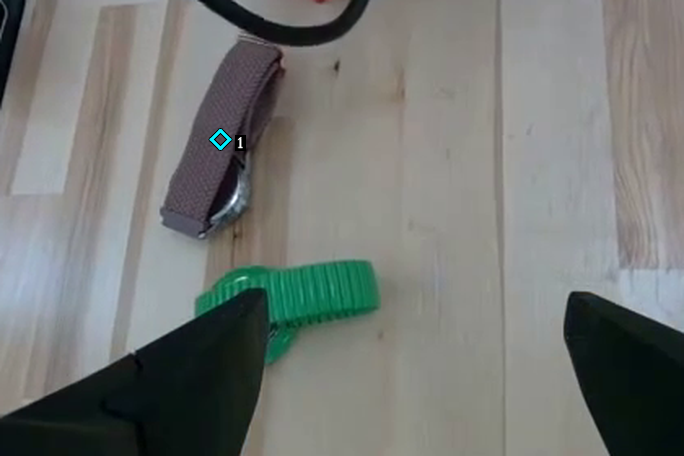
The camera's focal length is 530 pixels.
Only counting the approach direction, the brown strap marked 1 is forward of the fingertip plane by 13.6cm.
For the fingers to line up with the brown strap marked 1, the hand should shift 7.6cm to the left.
